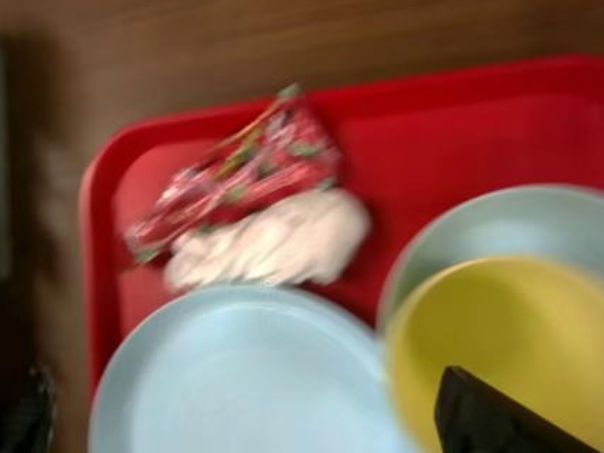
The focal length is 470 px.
<question>Check whether the crinkled red wrapper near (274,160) sits less than 10 in away from the jaw tips. Write 1 for yes and 0 for no.</question>
<answer>1</answer>
